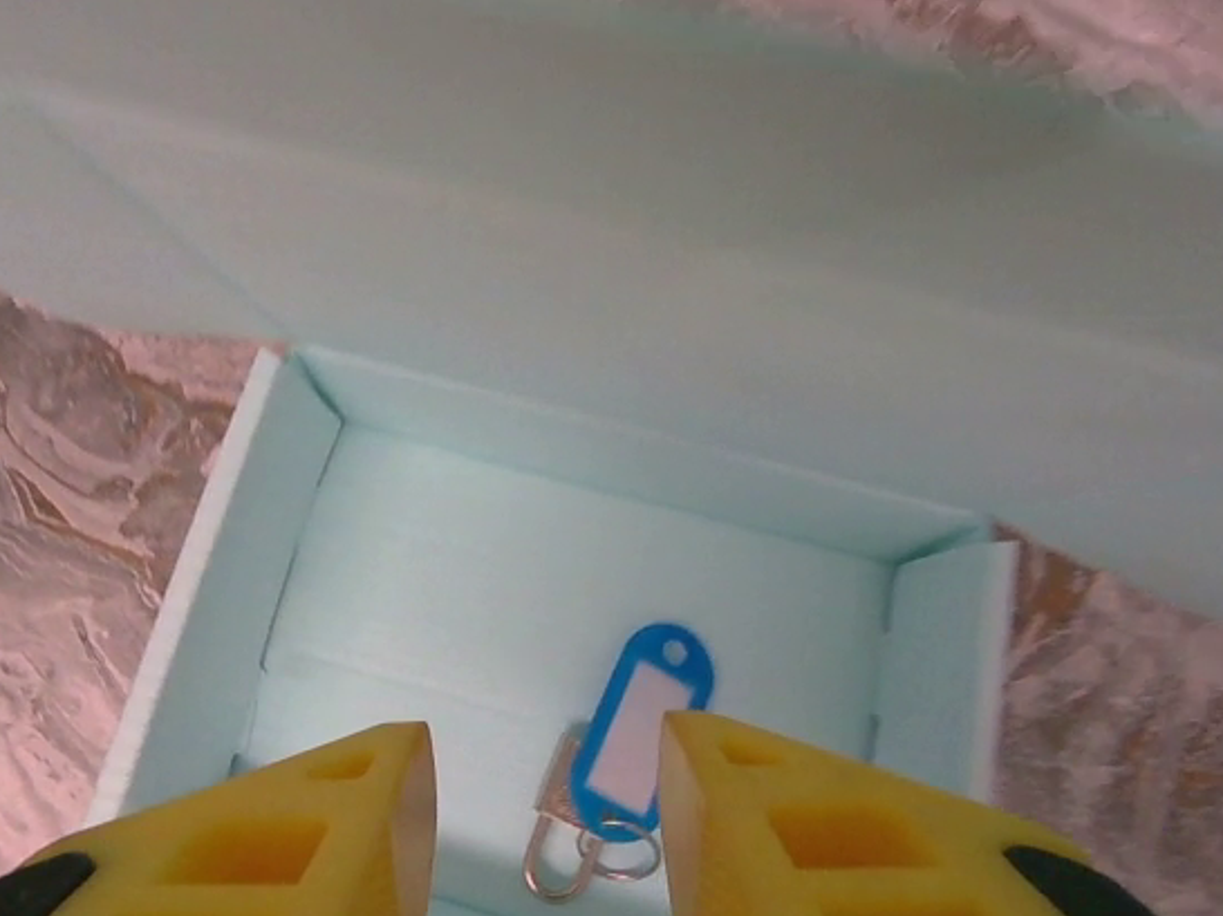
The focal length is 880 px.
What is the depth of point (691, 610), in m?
0.206
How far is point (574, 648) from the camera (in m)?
0.203
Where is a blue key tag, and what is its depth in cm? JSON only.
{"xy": [661, 673], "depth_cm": 19.9}
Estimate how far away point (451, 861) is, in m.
0.190
